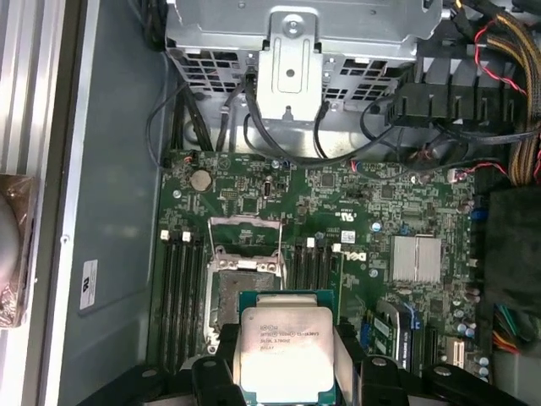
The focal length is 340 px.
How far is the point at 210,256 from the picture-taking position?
323mm

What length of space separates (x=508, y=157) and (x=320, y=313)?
24.0 centimetres

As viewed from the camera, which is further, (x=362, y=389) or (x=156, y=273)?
(x=156, y=273)

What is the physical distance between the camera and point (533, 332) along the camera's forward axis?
0.27 m

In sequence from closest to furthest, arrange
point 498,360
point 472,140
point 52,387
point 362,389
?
point 362,389 → point 52,387 → point 472,140 → point 498,360

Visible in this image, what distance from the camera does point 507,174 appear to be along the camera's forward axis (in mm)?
280

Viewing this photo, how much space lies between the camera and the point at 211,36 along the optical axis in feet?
0.84

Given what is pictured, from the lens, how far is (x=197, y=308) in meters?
0.32

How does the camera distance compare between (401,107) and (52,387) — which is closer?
(52,387)

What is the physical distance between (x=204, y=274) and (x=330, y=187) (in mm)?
147

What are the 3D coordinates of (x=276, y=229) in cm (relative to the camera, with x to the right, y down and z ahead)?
(0.8, 2.2, 32.4)

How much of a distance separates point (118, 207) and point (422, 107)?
0.784 feet

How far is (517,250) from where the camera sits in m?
0.26

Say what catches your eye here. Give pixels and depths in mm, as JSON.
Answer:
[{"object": "cpu cover", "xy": [244, 223], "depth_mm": 325}]

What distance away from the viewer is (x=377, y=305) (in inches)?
11.59

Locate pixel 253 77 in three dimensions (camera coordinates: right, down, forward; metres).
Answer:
(-0.013, -0.106, 0.276)

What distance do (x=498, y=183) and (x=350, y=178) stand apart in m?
0.13

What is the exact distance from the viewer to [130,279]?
10.97 inches
